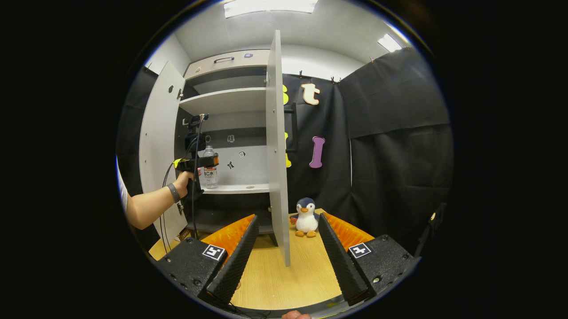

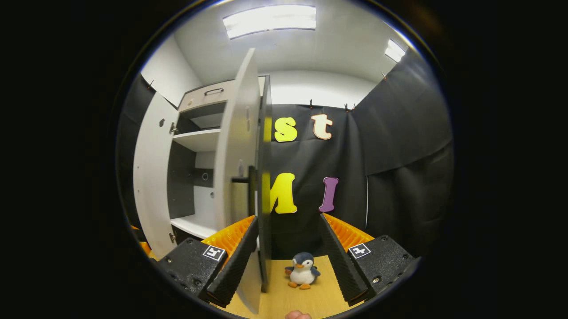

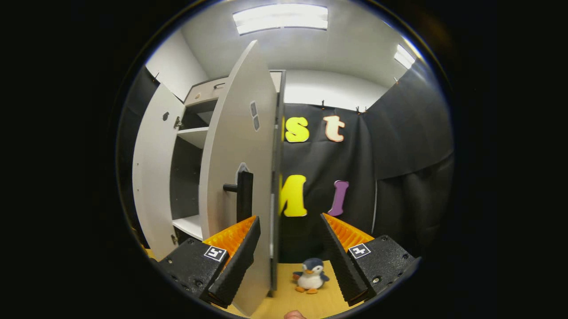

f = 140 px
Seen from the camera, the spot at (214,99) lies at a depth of 47.4cm.
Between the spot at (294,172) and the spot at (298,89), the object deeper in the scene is the spot at (298,89).
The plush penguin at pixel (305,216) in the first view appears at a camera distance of 61.9cm.
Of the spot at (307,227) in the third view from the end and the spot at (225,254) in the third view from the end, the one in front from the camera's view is the spot at (225,254) in the third view from the end.
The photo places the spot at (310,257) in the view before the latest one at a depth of 42.9cm.
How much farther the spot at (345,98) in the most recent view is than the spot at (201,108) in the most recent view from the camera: 54.5cm.
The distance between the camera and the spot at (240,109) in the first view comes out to 70.4cm.
